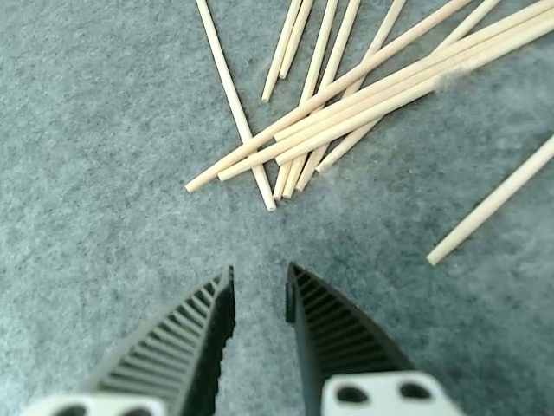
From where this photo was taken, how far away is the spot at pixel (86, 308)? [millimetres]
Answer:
Approximately 166 mm.
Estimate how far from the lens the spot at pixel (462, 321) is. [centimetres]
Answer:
I'd estimate 13 cm.
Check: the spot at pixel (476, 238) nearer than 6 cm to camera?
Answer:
No
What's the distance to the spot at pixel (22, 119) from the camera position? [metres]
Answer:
Roughly 0.22 m.
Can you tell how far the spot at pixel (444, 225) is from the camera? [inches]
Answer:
5 in from the camera.
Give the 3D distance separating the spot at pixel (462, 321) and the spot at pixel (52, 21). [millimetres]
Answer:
Around 268 mm, point to point.
